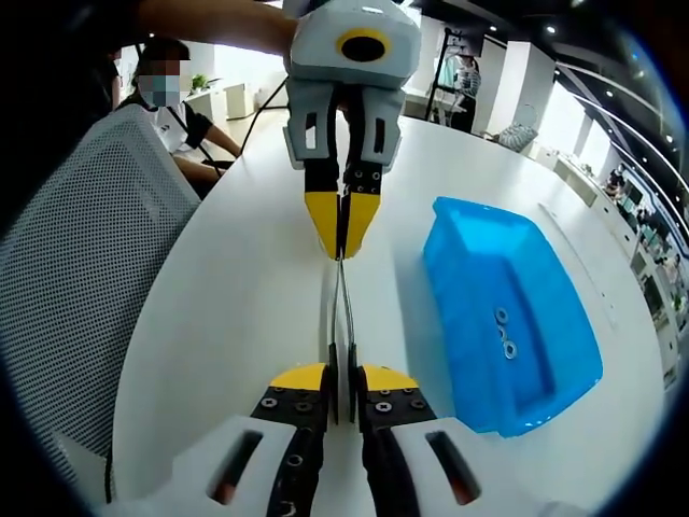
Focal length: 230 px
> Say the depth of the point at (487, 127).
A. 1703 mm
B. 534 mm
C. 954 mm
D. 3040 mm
D
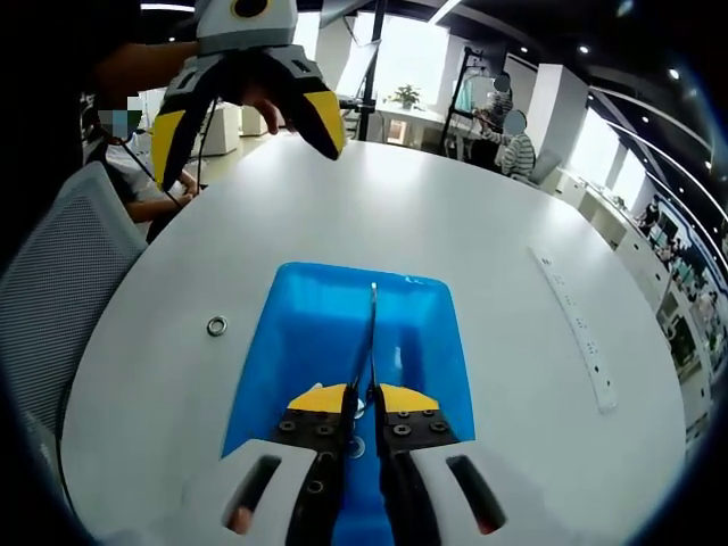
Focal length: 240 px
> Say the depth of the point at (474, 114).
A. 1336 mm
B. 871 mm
A
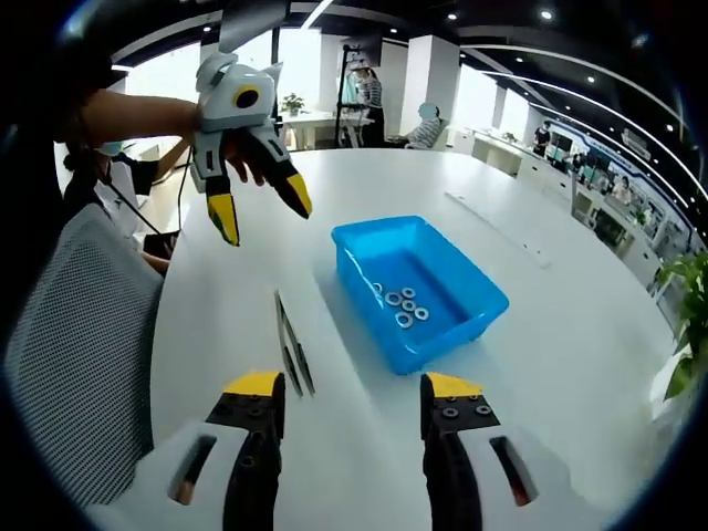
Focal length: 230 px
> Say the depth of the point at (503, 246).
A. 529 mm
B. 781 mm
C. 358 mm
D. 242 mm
C
